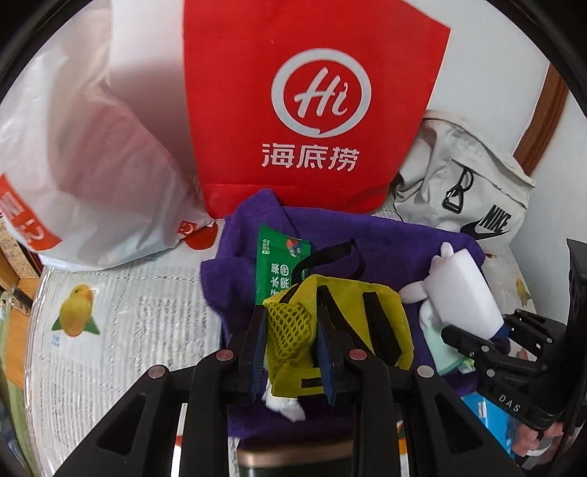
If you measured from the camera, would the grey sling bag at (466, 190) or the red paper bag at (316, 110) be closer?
The red paper bag.
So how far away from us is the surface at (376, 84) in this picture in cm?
14.2 cm.
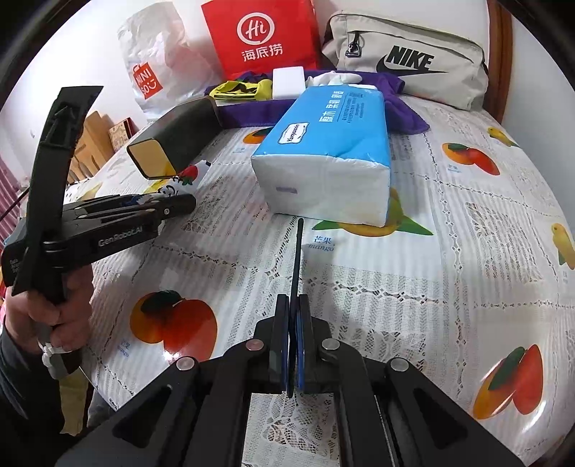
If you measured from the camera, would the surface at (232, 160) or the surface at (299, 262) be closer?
The surface at (299, 262).
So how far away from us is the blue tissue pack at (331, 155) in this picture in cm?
11.8 cm.
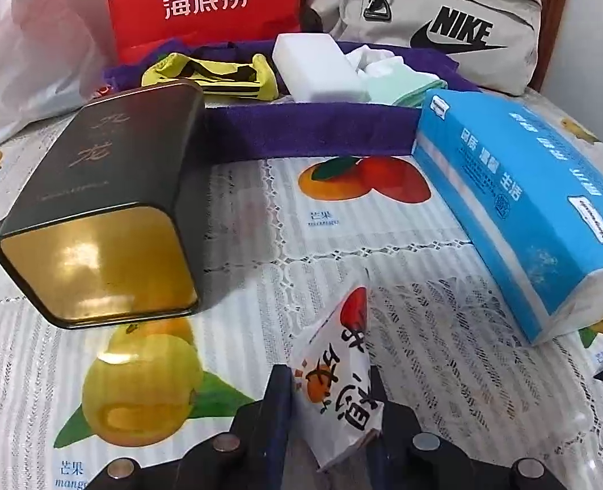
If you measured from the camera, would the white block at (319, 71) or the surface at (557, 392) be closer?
The surface at (557, 392).
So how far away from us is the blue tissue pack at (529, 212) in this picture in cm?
12.6 cm.
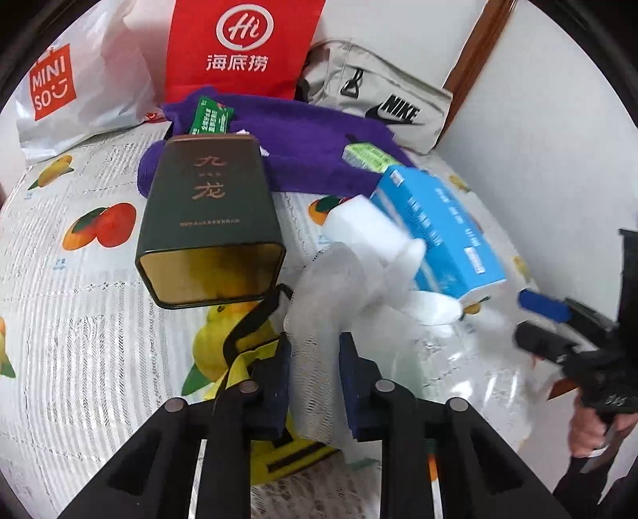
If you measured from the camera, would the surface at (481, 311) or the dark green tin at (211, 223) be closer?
The dark green tin at (211, 223).
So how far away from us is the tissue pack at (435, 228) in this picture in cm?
19.4 cm.
